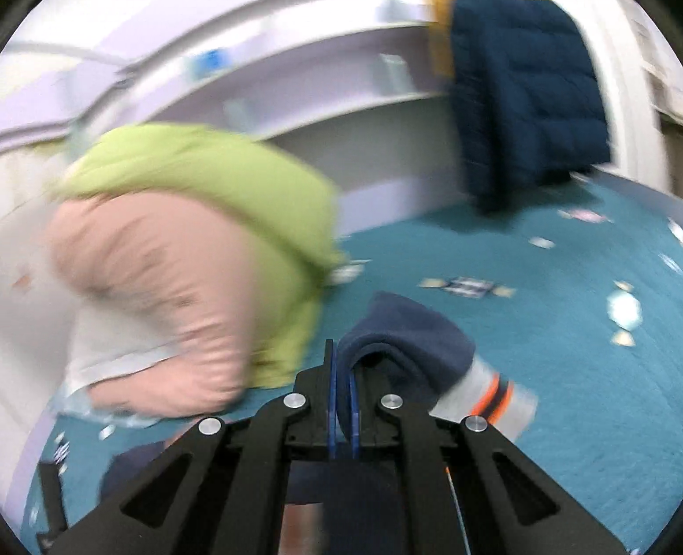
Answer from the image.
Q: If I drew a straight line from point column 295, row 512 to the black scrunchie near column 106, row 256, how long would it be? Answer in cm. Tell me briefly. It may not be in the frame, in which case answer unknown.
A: unknown
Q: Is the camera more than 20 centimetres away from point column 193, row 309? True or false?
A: True.
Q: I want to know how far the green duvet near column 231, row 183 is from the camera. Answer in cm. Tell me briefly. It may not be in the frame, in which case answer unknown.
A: It's roughly 40.7 centimetres from the lens.
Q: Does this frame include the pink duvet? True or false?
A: True.
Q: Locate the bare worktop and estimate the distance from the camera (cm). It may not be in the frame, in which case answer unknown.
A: unknown
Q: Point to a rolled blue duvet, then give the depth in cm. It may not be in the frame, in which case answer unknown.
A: unknown
